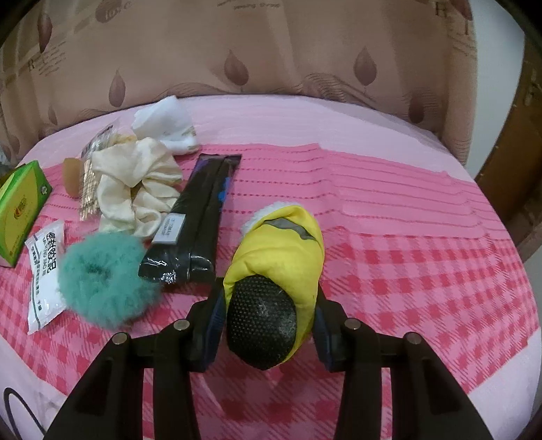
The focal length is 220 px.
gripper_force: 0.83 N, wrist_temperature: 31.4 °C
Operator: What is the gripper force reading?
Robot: 0.83 N
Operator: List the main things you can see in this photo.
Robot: Gripper fingers, pink and white cloth, yellow and black bundle, black packet, crumpled fabrics, white packet, green box, patterned chair or sofa back
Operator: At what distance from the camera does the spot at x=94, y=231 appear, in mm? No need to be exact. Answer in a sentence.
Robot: In camera coordinates, the spot at x=94, y=231 has a depth of 146 mm.
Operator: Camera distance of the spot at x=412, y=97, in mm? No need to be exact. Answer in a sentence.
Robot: The picture puts the spot at x=412, y=97 at a depth of 350 mm.
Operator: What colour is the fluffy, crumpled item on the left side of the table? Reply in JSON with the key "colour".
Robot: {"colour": "teal"}
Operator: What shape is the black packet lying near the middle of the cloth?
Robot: It is a long, narrow rectangle.
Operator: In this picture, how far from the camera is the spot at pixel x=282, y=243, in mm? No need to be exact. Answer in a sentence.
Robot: Along the camera's viewing axis, the spot at pixel x=282, y=243 is 102 mm out.
